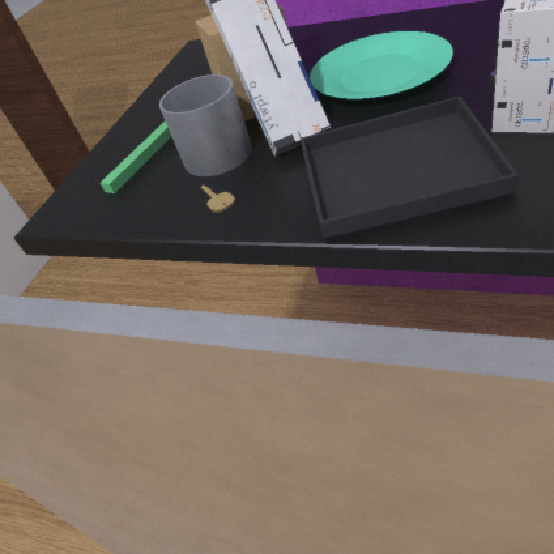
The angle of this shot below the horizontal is 42°.
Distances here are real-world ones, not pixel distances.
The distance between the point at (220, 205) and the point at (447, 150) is 23.6 centimetres.
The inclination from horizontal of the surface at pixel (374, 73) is 0°.
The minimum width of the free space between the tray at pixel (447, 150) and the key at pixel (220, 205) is 8.1 centimetres.
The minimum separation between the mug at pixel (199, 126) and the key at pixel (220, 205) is 2.0 centimetres.
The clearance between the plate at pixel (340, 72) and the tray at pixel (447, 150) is 4.6 centimetres.
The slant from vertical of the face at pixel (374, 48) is 70°.
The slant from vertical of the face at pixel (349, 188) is 90°.
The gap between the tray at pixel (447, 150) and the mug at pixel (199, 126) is 6.6 centimetres.
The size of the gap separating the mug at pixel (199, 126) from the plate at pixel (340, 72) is 10.5 centimetres.
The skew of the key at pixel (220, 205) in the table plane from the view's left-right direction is 58°.
